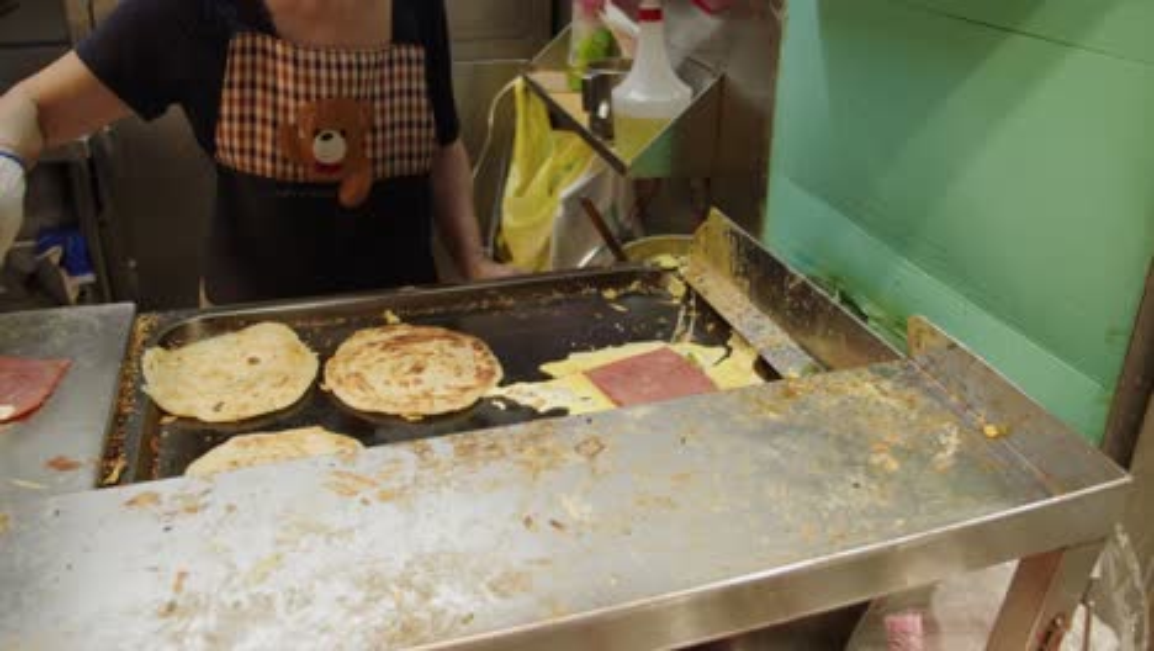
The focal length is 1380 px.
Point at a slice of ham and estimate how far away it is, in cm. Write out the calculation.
Location: (652, 378)
Edges: (593, 380), (708, 378)
Apparent size = √((708 − 593)² + (380 − 378)²) = 115 px
Real size ≈ 12.4 cm
Distance from the camera = focal length × real size ÷ apparent size = 1380 × 12.4 ÷ 115 = 148.8 cm
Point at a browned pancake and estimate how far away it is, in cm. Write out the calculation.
Location: (413, 371)
Edges: (326, 371), (501, 371)
Apparent size = 501 − 326 = 175 px
Real size ≈ 19.0 cm
Distance from the camera = focal length × real size ÷ apparent size = 1380 × 19.0 ÷ 175 = 149.8 cm
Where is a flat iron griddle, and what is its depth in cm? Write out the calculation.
Location: (479, 314)
Edges: (129, 417), (711, 309)
Apparent size = √((711 − 129)² + (417 − 309)²) = 592 px
Real size ≈ 68.6 cm
Distance from the camera = focal length × real size ÷ apparent size = 1380 × 68.6 ÷ 592 = 159.9 cm
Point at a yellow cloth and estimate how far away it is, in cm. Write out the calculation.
Location: (538, 181)
Edges: (526, 270), (543, 102)
Apparent size = √((543 − 526)² + (270 − 102)²) = 169 px
Real size ≈ 29.3 cm
Distance from the camera = focal length × real size ÷ apparent size = 1380 × 29.3 ÷ 169 = 239.3 cm
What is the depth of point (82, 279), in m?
2.600
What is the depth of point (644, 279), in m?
1.678
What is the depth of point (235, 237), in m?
1.791
